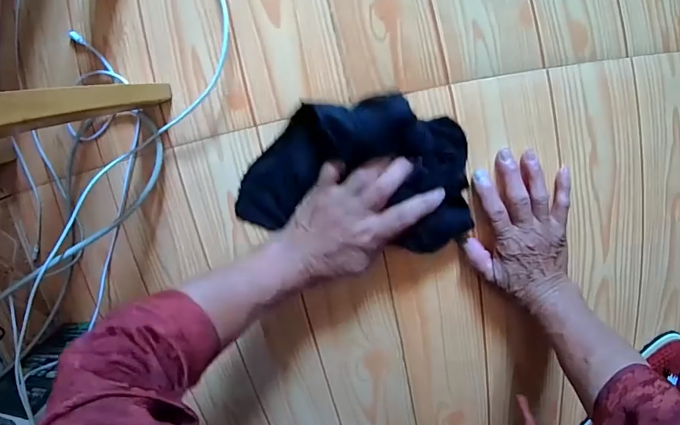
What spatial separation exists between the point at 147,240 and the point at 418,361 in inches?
14.09

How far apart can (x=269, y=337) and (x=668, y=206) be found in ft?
1.64

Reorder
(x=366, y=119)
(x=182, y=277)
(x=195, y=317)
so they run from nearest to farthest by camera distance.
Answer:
(x=195, y=317) < (x=366, y=119) < (x=182, y=277)

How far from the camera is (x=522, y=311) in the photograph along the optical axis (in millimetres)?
479

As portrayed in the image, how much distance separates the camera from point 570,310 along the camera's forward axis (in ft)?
1.30

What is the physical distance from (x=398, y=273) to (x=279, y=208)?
0.479 feet

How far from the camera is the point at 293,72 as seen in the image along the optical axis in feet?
1.41

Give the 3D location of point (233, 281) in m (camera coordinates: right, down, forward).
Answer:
(-0.092, 0.061, 0.386)

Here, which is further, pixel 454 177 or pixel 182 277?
pixel 182 277

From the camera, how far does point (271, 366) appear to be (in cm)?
54.6

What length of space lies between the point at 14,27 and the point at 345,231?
0.50m

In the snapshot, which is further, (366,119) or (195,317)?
(366,119)

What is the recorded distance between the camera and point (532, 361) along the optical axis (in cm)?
50.2

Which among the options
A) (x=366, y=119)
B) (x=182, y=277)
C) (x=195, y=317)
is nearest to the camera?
(x=195, y=317)

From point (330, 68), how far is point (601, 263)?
37.0cm

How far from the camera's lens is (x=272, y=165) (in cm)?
45.5

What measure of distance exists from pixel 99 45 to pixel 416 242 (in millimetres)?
418

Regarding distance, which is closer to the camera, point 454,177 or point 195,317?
point 195,317

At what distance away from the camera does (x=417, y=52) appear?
410mm

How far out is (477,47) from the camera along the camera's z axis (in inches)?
15.78

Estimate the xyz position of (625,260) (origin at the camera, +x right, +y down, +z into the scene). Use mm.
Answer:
(335, 60, 450)

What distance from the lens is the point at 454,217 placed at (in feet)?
1.43

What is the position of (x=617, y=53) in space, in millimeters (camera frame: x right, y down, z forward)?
(289, -160, 382)
